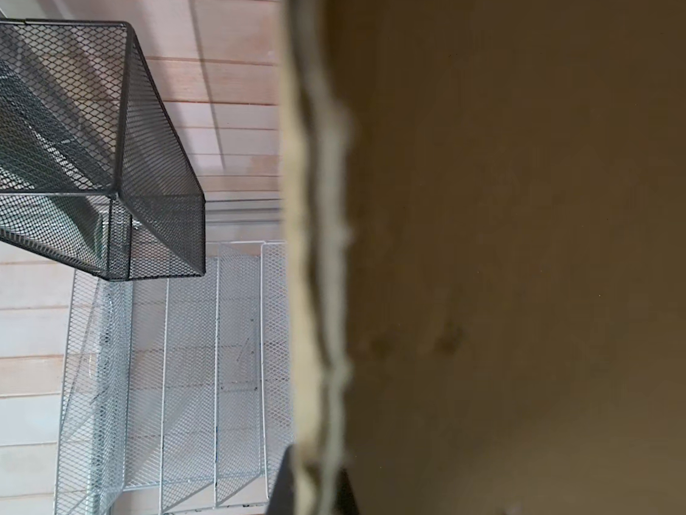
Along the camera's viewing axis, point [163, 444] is 607 millimetres out.
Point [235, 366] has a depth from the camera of 650 millimetres.
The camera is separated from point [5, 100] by 251 millimetres.
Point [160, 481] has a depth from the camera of 594 millimetres.
